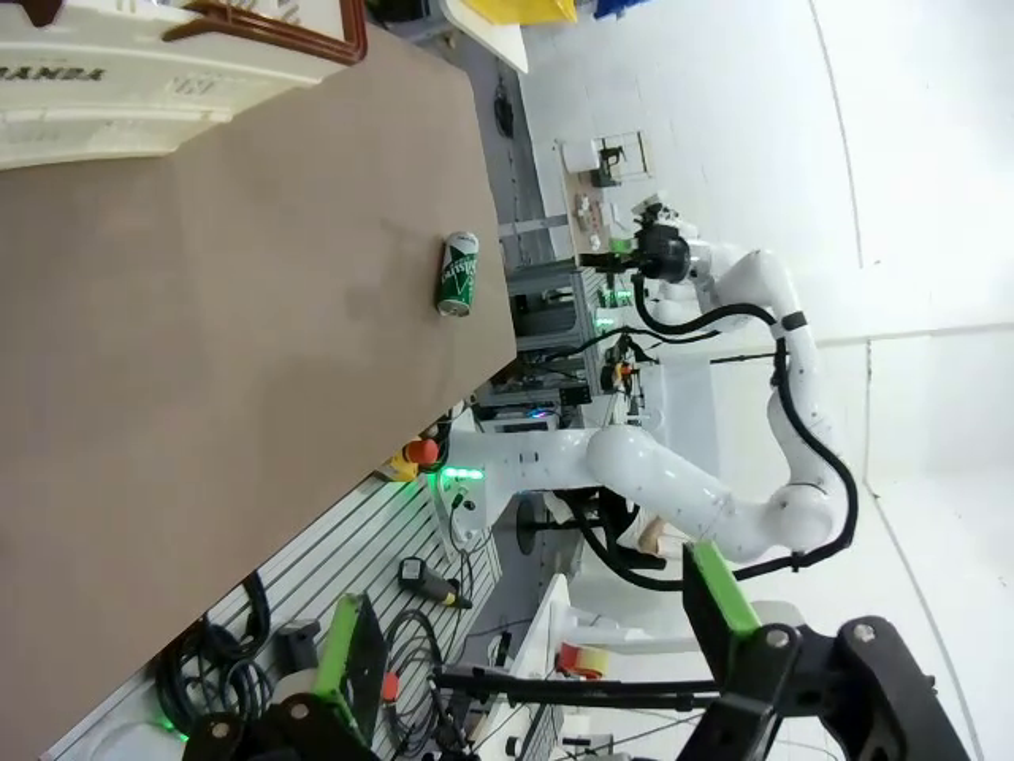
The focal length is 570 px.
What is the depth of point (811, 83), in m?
3.348
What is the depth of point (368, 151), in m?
0.651
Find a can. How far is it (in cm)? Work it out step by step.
Pixel: (458, 273)
Edges: (452, 314), (460, 232)
Apparent size = √((460 - 452)² + (314 - 232)²) = 82 px
Physical size ≈ 12.3 cm
Distance = focal length × physical size / apparent size = 570 × 12.3 / 82 = 85.5 cm
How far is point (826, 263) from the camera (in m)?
3.837
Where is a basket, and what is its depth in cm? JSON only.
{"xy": [159, 64], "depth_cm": 21.1}
